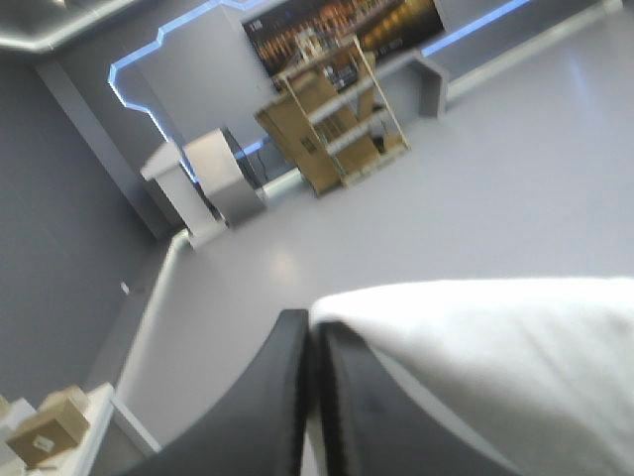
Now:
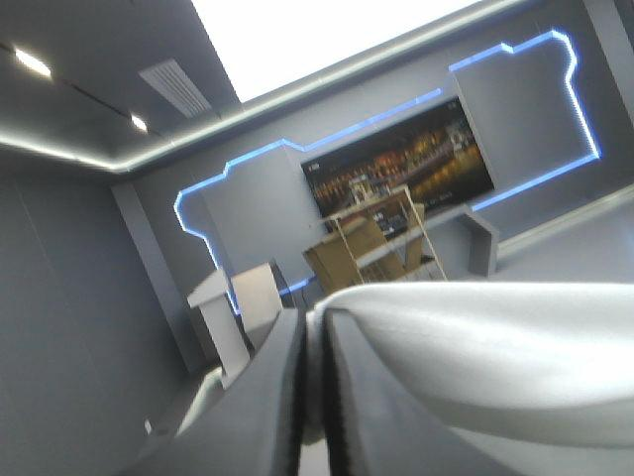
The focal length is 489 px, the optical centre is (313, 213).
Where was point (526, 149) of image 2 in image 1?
out of view
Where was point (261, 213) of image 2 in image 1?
[202, 75]
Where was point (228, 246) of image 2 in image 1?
[173, 114]
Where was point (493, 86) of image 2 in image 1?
out of view
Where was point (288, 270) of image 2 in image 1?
[240, 133]
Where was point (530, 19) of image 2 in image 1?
out of view
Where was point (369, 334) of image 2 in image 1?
moved
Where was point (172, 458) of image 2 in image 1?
on the gripper
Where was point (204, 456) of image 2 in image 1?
on the gripper
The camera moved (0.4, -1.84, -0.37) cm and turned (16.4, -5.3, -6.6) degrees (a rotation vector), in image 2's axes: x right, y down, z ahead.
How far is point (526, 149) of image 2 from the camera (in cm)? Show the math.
Match in image 1: out of view, so can't triangulate
Depth ≈ 542.6 cm
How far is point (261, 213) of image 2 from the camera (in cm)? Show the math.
Match in image 1: (202, 75)
Lens distortion: small
With the camera's turn undone = (202, 75) rotated by (-16.4, 5.3, 6.6) degrees = (260, 211)
Shift in y = 211 − 213 = -2 px, too small to triangulate
Depth ≈ 639.6 cm
